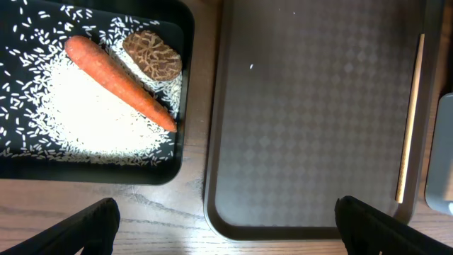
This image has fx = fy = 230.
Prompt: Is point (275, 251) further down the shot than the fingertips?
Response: yes

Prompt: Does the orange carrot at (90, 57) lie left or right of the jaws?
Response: left

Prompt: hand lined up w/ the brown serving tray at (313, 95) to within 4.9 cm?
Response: no

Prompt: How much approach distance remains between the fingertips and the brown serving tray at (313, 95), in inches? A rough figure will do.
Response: ~8 in

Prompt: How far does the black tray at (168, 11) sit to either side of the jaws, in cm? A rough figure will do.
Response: 6 cm left

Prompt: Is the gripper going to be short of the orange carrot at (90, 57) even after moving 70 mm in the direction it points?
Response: yes

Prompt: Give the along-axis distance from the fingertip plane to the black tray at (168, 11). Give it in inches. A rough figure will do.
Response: ~8 in

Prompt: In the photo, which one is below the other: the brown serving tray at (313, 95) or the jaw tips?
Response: the jaw tips

